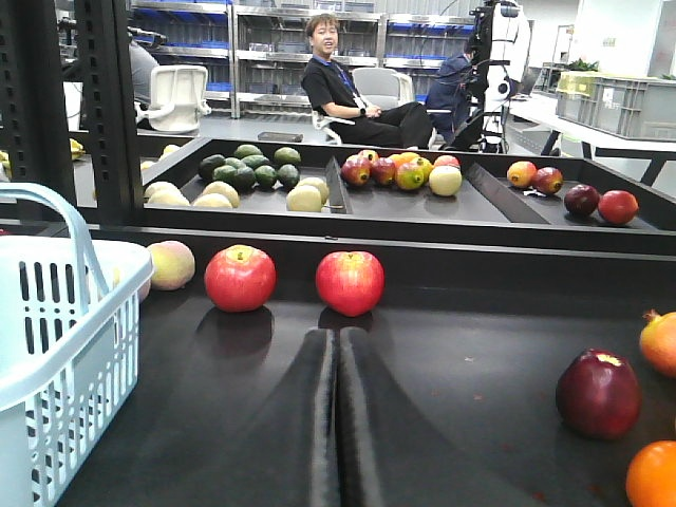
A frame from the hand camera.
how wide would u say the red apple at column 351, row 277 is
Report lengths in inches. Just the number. 3.8
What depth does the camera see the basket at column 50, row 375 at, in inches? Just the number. 13.9
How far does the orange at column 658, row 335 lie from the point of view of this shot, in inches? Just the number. 24.5
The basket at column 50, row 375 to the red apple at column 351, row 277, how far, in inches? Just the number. 16.4
